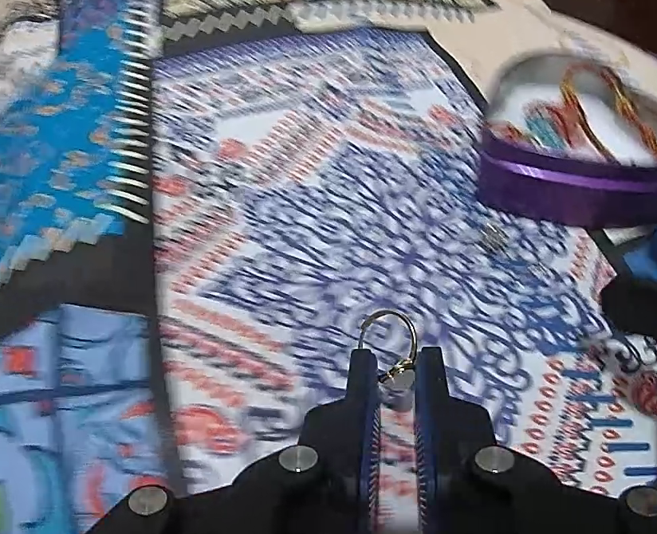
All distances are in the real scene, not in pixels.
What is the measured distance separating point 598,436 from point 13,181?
24.4cm

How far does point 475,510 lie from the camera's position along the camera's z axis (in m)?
0.069

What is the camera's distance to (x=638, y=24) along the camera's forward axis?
1596 millimetres

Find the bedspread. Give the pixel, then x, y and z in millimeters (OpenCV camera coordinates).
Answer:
(255, 174), at (-32, -39, 207)

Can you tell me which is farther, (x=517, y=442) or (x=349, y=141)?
(x=349, y=141)

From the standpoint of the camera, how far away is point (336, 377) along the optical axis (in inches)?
5.39

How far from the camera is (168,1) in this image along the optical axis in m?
0.268

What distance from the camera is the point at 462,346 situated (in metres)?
0.152

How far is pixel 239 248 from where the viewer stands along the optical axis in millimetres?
179

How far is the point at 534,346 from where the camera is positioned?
149 mm

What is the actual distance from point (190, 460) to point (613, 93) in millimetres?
232

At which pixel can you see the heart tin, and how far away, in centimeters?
[586, 162], 15.7 centimeters

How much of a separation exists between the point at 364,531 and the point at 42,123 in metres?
0.227

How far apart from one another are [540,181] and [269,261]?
0.345ft

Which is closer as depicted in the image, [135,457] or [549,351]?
[135,457]

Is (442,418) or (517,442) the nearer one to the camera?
(442,418)

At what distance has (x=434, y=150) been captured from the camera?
0.216 m

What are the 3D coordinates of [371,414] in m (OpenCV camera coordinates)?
(0.008, 0.030, 0.096)

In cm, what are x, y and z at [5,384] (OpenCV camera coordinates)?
(-9.1, 3.3, 11.2)
